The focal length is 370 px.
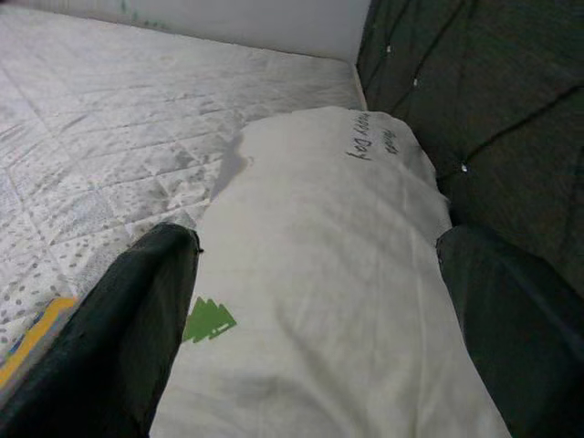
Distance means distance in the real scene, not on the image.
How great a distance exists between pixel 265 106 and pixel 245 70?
25.3cm

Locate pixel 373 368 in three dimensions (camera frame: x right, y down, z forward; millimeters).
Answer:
(58, 109, 265)

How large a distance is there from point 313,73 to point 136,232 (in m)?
0.857

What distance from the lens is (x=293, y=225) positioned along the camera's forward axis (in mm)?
358

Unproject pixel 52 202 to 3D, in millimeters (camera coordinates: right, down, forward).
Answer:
(-374, -21, 577)

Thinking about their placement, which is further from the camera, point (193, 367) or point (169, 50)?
point (169, 50)

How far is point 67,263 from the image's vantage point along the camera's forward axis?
49.2 cm

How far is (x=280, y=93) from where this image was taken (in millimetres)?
1039

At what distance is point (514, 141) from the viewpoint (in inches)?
14.61

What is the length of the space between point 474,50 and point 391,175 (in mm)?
208

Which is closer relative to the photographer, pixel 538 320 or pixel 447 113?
pixel 538 320

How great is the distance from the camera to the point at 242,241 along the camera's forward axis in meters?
0.361

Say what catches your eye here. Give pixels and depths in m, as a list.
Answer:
- pillow (319, 301): 0.299 m

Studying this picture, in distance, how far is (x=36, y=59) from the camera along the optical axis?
0.988 meters

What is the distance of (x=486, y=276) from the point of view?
0.267 ft

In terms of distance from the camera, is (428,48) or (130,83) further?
(130,83)

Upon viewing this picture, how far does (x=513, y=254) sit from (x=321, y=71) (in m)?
1.242

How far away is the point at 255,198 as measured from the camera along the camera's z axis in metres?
0.406
